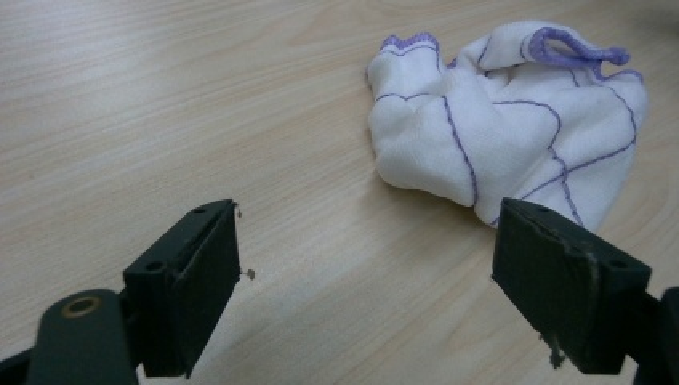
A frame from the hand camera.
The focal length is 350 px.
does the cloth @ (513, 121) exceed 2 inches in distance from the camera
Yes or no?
yes
